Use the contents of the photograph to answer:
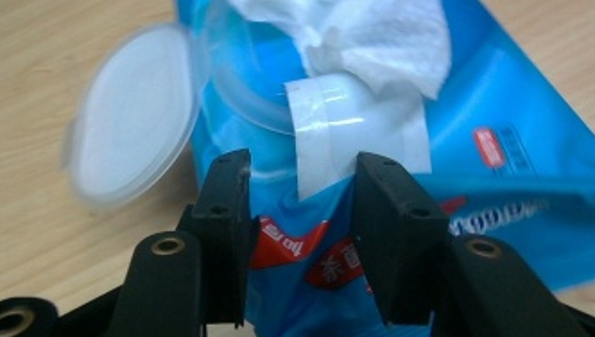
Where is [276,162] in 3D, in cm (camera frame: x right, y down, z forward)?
(-0.7, -0.2, 13.4)

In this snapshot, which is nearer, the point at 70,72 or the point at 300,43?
the point at 300,43

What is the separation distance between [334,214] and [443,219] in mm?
36

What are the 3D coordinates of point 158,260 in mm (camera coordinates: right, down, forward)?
(-23, 15, 63)

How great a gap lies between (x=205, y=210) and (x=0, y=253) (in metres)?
0.194

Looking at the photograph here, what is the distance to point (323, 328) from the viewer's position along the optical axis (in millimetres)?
116

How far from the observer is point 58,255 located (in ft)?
0.628

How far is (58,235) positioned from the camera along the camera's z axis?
0.198 metres

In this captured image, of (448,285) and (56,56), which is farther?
(56,56)

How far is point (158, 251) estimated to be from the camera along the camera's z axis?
2.60 inches

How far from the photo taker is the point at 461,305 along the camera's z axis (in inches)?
2.57

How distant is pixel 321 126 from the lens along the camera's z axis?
4.61 inches

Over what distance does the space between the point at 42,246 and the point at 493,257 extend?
0.214 metres

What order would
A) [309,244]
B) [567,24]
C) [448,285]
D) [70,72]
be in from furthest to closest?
[70,72] → [567,24] → [309,244] → [448,285]

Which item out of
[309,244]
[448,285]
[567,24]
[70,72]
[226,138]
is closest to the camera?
[448,285]

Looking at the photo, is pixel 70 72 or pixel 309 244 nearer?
pixel 309 244

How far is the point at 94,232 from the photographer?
0.195m

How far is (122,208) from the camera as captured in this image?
0.199 meters

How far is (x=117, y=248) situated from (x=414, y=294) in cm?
15.7

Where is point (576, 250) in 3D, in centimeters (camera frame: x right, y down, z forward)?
(8.8, 2.6, 13.0)

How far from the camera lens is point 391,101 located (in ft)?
0.392

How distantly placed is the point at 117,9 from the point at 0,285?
223 mm

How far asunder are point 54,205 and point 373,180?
0.196 m
